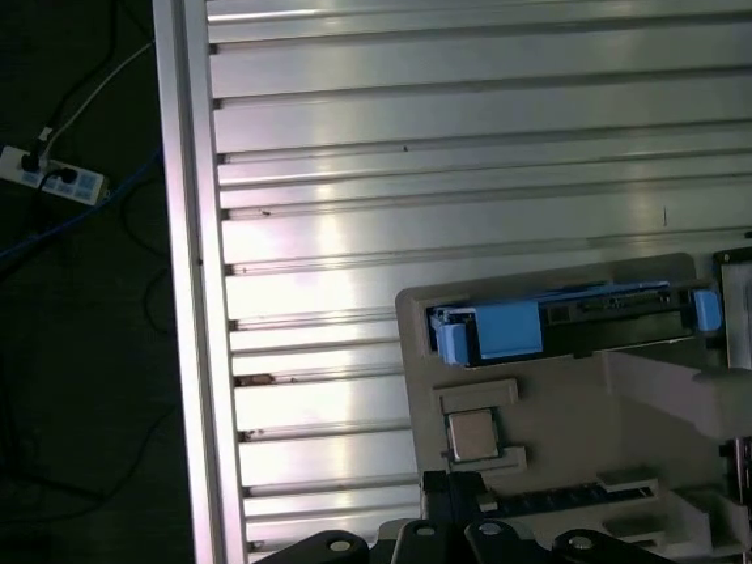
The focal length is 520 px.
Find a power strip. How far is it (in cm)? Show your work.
Location: (88, 187)
Edges: (47, 193), (56, 161)
Size in the image = √((56 − 47)² + (193 − 161)²) = 33 px
True size ≈ 7.4 cm
Distance = focal length × true size / size in the image = 520 × 7.4 / 33 = 116.6 cm
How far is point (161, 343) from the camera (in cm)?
118.2
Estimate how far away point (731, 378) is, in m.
0.232
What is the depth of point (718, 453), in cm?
37.3
